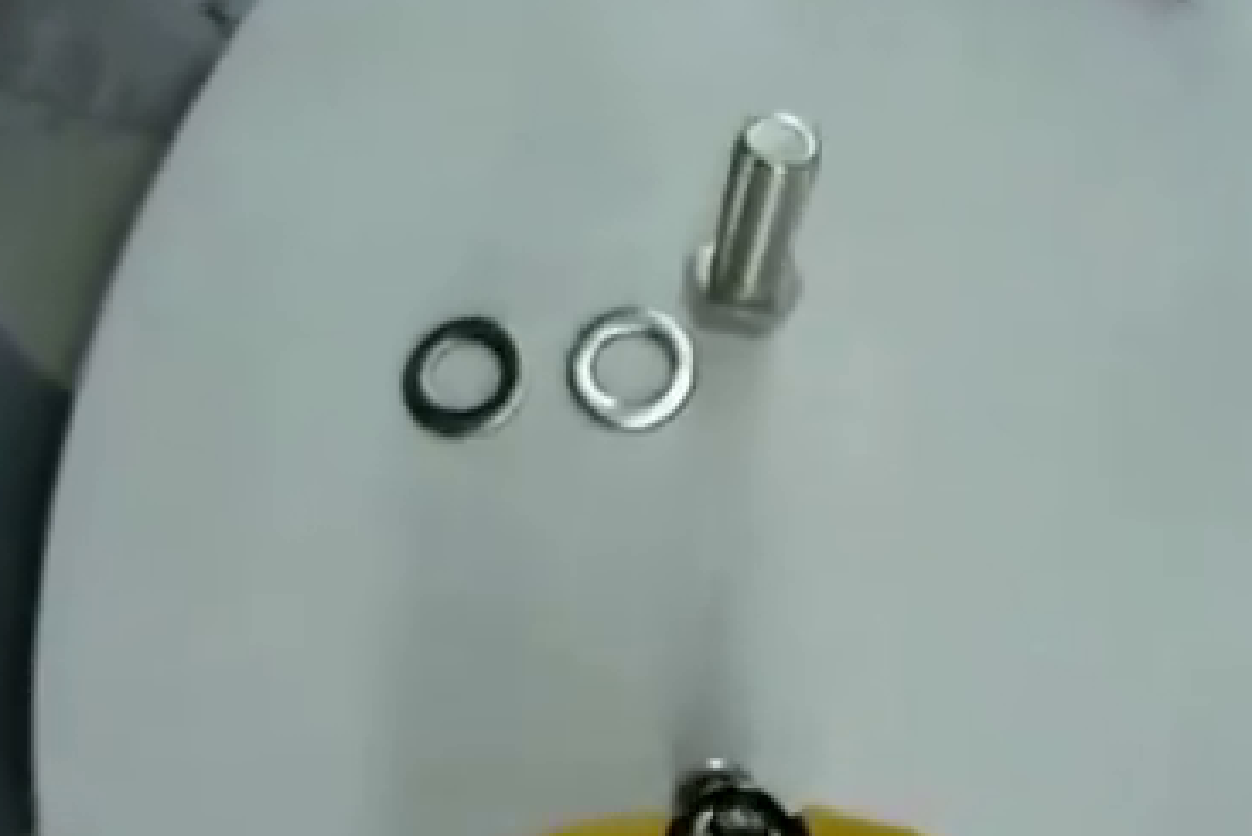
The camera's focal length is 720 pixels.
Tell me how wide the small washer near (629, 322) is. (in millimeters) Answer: 33 mm
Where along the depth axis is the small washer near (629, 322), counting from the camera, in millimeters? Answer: 196 mm
